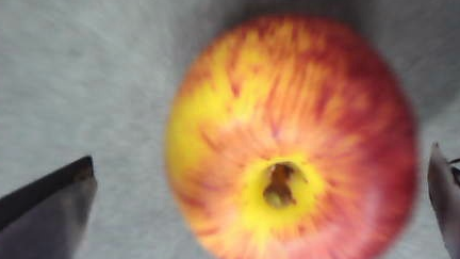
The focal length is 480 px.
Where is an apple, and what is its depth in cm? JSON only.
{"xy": [291, 151], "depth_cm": 11.2}
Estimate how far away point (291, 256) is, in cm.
12.5
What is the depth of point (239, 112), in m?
0.111
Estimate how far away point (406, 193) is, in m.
0.117
